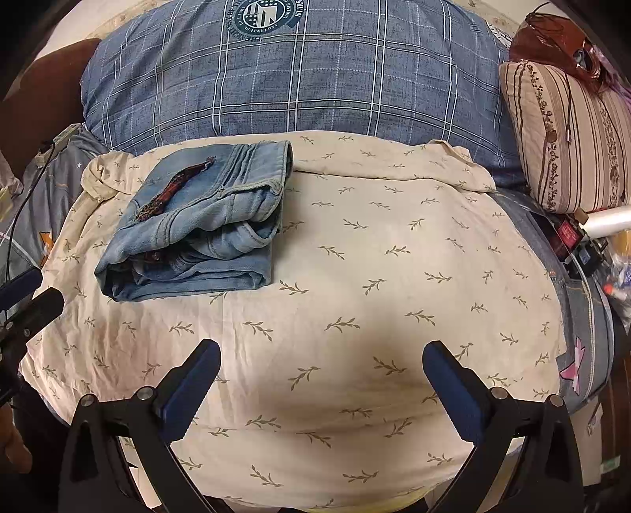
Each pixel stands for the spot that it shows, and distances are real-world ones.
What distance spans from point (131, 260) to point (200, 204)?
0.090 metres

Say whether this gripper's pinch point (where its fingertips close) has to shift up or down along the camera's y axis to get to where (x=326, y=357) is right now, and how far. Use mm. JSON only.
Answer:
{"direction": "down", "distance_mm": 30}

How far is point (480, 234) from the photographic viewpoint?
26.3 cm

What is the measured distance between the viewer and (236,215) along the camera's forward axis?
0.171m

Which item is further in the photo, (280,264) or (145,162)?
(145,162)

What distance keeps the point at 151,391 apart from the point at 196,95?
0.517 meters

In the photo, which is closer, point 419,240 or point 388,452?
point 388,452

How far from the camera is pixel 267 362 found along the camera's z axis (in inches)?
6.95

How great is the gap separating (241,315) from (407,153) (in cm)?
35.4

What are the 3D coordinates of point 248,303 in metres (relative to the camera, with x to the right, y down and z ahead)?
(-0.061, 0.028, 0.204)

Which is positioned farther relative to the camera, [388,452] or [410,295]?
[410,295]

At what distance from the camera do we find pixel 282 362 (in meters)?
0.177

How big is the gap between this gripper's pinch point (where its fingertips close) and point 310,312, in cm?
7.2

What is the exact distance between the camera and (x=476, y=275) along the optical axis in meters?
0.224

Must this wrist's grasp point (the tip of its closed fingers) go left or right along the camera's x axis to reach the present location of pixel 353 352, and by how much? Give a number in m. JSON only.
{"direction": "right", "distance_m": 0.026}

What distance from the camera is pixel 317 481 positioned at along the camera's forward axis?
5.18 inches

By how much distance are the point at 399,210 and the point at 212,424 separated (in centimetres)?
29.5

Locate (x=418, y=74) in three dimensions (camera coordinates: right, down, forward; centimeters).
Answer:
(19.1, -37.6, 32.8)

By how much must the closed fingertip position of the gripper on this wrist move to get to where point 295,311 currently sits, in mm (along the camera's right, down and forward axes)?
(-20, -2, 72)

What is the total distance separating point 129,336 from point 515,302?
403 mm

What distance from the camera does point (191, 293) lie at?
206mm

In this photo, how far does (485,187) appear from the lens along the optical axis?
329 millimetres

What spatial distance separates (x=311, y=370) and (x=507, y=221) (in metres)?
0.355

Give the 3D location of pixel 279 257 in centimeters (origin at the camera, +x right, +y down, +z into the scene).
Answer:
(-3.7, -1.3, 23.2)

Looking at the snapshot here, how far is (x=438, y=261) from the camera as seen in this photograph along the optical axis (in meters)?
0.233

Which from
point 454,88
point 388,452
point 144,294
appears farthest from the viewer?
point 454,88

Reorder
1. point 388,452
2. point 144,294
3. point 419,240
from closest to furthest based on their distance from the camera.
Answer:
point 388,452 → point 144,294 → point 419,240
